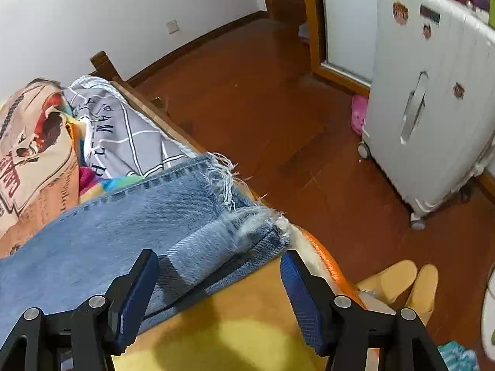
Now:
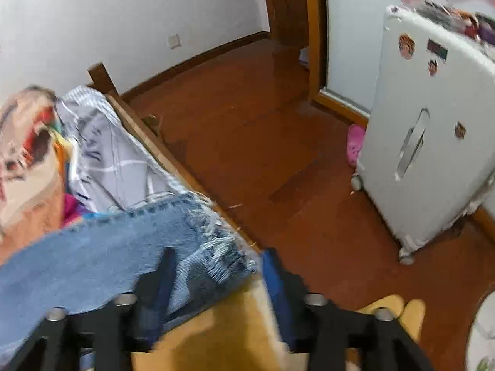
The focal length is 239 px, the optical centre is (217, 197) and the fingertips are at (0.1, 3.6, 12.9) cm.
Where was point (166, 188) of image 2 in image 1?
[181, 153]
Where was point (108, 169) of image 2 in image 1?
[121, 140]
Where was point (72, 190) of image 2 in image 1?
[87, 163]
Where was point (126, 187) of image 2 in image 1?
[141, 155]
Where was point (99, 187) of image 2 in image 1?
[114, 157]
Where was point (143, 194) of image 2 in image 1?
[159, 159]
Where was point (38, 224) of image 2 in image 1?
[56, 197]
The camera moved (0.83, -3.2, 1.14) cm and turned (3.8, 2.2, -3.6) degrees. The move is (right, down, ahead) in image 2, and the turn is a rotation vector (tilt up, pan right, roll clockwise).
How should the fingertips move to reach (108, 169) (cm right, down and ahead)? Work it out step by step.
Match in image 1: (121, 140)
Lens distortion: too large to triangulate
Depth ≈ 31.4 cm
Right of the camera ≈ -15.6 cm
Down from the camera ≈ -4.1 cm
From the fingertips = (right, down, depth) - fingertips = (-15.6, -4.1, 31.4) - (0.1, 3.6, 12.9) = (-15.7, -7.7, 18.5) cm
Between the fingers? no
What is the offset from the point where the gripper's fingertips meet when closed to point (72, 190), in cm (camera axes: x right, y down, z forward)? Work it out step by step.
Match in image 1: (87, 163)
Lens distortion: too large to triangulate
Depth ≈ 29.1 cm
Right of the camera ≈ -20.4 cm
Down from the camera ≈ -1.0 cm
From the fingertips = (right, down, depth) - fingertips = (-20.4, -1.0, 29.1) - (0.1, 3.6, 12.9) = (-20.5, -4.6, 16.2) cm
Between the fingers? no
